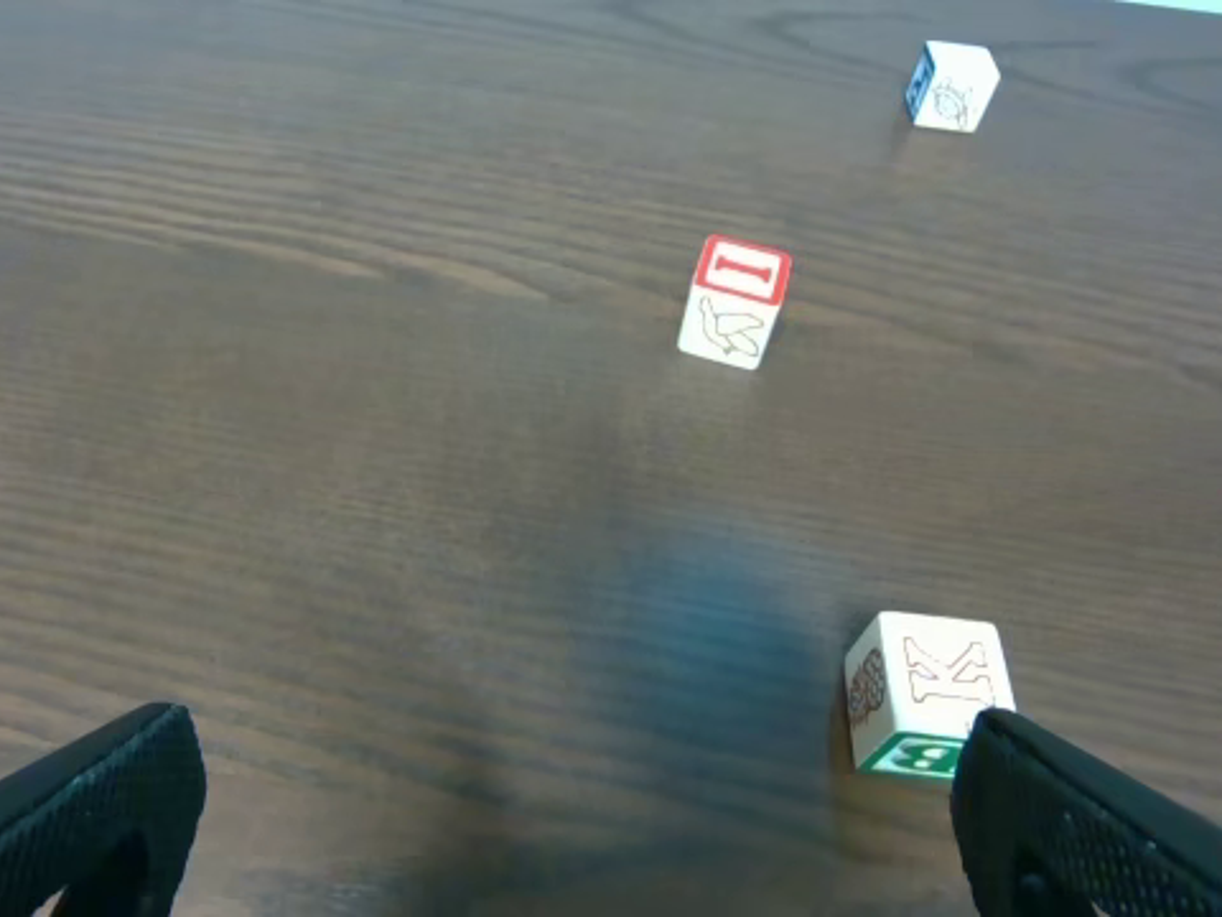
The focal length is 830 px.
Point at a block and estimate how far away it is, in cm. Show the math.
Location: (925, 666)
Opposite edges: (849, 695), (1011, 695)
Apparent size = 1011 - 849 = 162 px
Actual size ≈ 3.8 cm
Distance = focal length · actual size / apparent size = 830 · 3.8 / 162 = 19.5 cm
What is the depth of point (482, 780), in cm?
20.3
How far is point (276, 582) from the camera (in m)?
0.232
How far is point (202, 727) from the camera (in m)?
0.206
